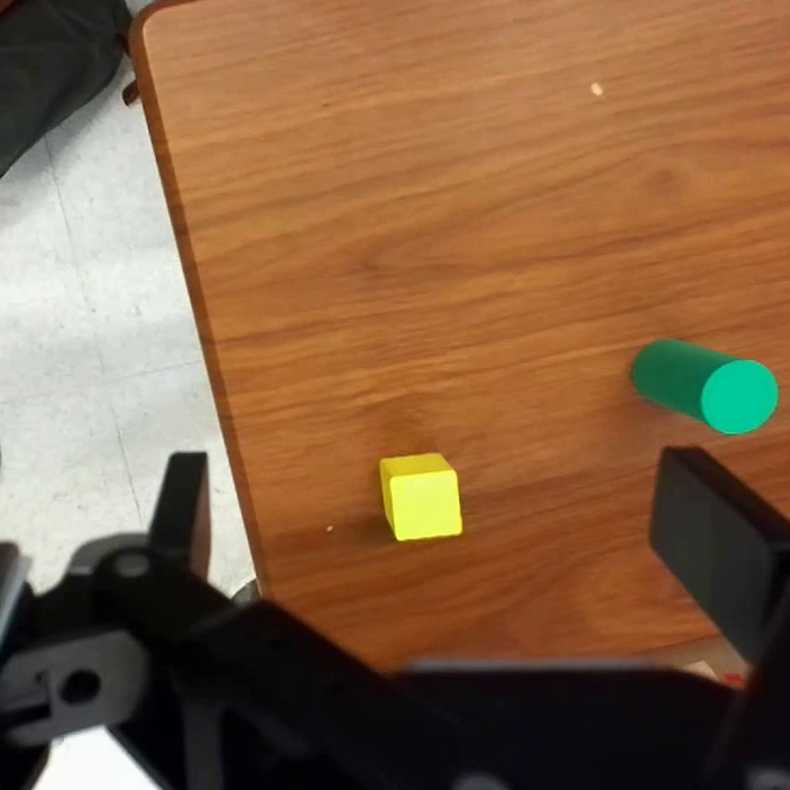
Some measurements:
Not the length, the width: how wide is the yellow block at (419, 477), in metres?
0.033 m
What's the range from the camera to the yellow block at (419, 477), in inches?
14.4 in
